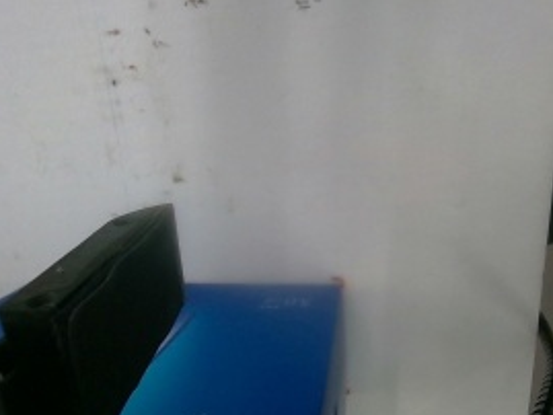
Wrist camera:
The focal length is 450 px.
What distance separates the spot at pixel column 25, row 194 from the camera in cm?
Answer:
~35.6 centimeters
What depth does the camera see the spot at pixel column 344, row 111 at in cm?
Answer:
~29.3 centimeters
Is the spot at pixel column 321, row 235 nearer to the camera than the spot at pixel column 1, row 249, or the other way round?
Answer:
the spot at pixel column 321, row 235
